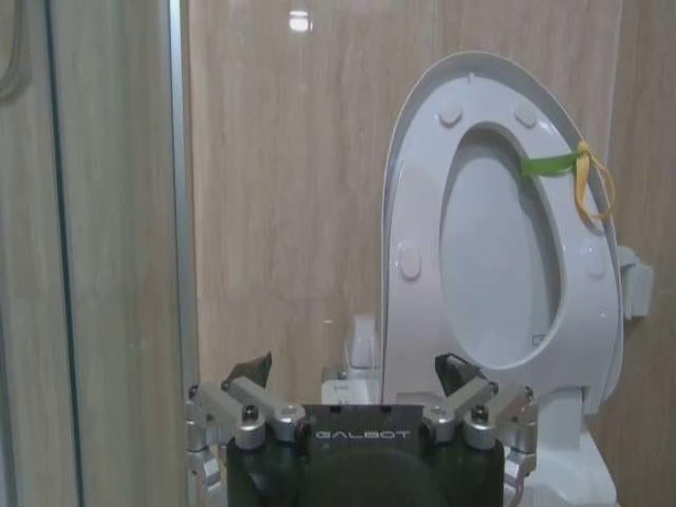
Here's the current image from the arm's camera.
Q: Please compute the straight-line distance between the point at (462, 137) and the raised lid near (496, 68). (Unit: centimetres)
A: about 12.6 centimetres
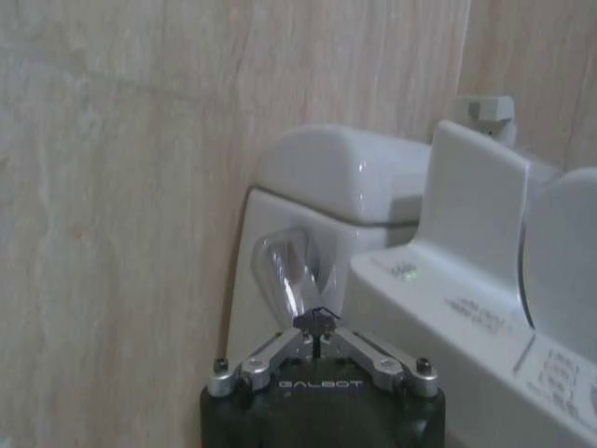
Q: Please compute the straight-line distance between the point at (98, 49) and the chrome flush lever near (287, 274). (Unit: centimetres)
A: about 20.4 centimetres
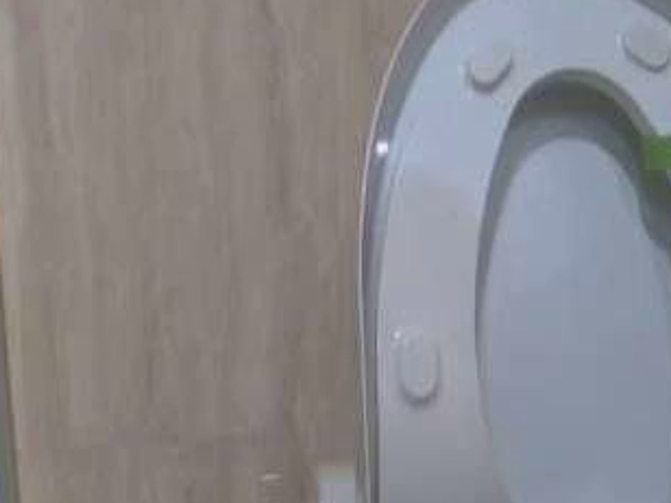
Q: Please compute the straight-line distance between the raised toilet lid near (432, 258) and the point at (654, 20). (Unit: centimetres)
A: about 23.9 centimetres
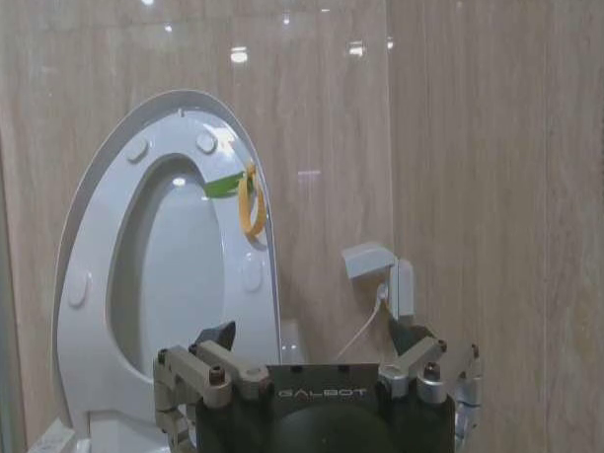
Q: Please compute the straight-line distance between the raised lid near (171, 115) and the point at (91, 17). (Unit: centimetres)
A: about 49.0 centimetres
